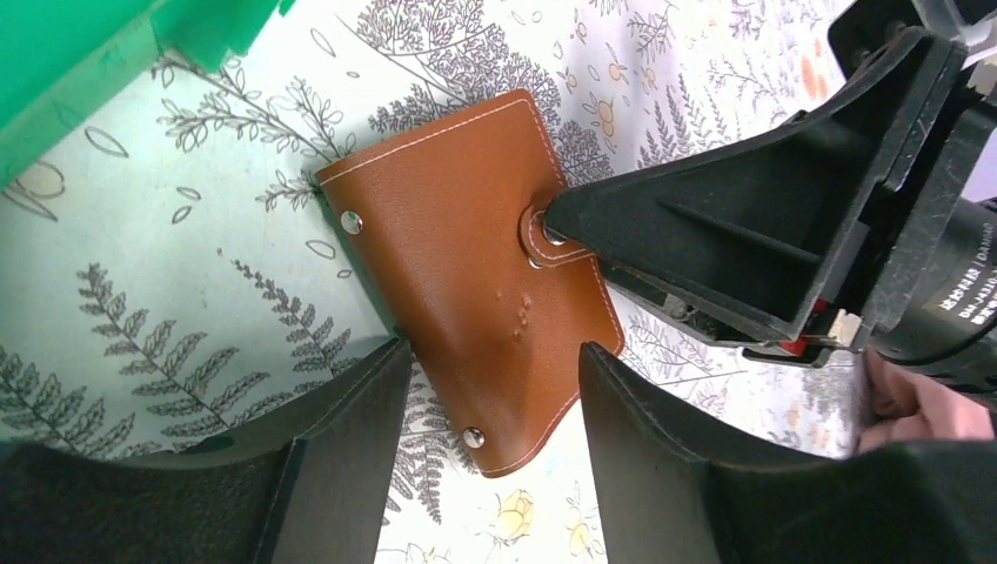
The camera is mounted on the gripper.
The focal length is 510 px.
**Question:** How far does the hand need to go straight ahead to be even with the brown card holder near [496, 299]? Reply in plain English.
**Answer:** Only counting the approach direction, the brown card holder near [496, 299] is forward of the fingertip plane by 0.016 meters.

